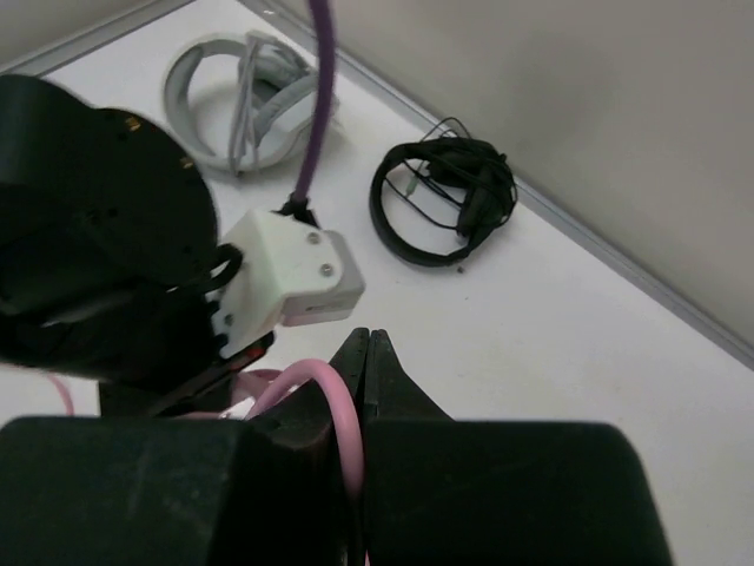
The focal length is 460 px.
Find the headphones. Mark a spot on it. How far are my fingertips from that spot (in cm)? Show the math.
Where the fingertips would meet: at (369, 339), depth ≈ 14.9 cm
Headphones: at (271, 124), depth ≈ 51.9 cm
Forward = object depth - fingertip depth = 51.9 - 14.9 = 37.0 cm
Right of the fingertips ≈ -12.5 cm
Down from the fingertips ≈ -19.4 cm
Distance = √(forward² + right² + down²) = √(37.0² + (-12.5)² + (-19.4)²) = 43.6 cm
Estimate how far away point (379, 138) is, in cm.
63.9
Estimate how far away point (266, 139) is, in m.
0.53
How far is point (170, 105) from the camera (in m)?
0.54
